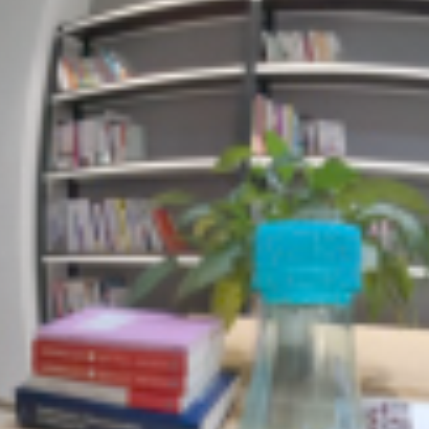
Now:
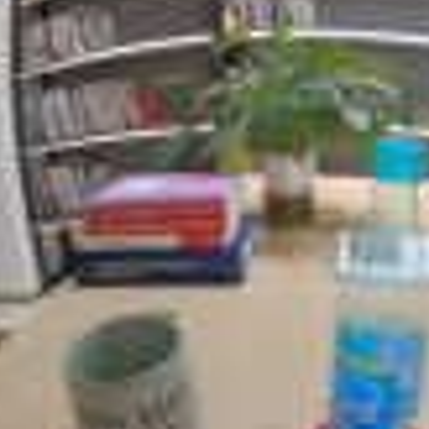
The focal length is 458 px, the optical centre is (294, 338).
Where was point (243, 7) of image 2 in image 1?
[272, 131]
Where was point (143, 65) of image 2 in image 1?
[168, 185]
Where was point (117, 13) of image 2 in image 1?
[147, 125]
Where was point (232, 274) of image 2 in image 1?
out of view
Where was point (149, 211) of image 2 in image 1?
[97, 356]
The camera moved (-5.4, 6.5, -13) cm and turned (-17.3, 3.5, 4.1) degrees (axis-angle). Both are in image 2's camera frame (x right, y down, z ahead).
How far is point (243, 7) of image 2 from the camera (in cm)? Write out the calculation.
In image 1: (272, 131)
Lens distortion: too large to triangulate
Depth ≈ 156.5 cm
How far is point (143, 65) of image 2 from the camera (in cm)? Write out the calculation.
In image 1: (168, 185)
Lens distortion: too large to triangulate
Depth ≈ 188.7 cm
